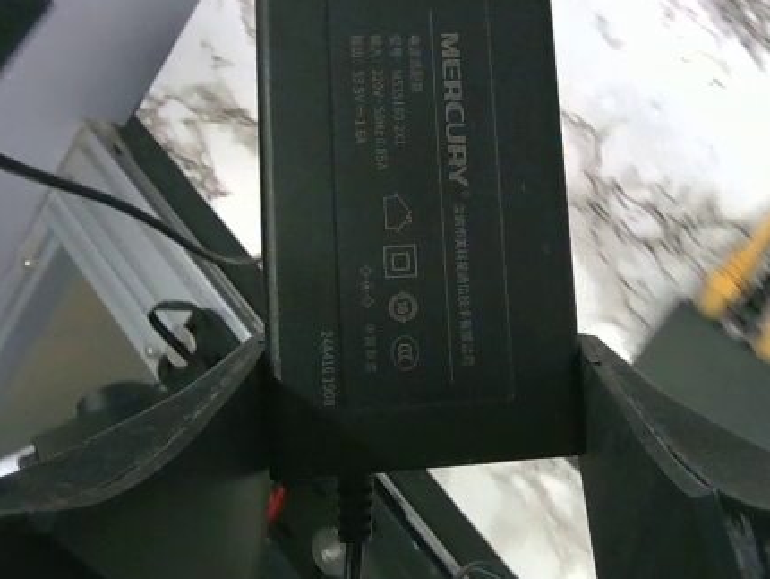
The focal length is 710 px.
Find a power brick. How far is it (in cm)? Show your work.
Location: (402, 144)
Endpoints: (264, 200), (562, 180)
Span in the image = √((562 - 264)² + (200 - 180)²) = 299 px
Real span ≈ 5.3 cm
Distance from the camera = focal length · real span / span in the image = 710 · 5.3 / 299 = 12.6 cm
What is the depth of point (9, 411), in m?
0.615
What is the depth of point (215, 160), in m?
0.498
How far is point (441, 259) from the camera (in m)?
0.123
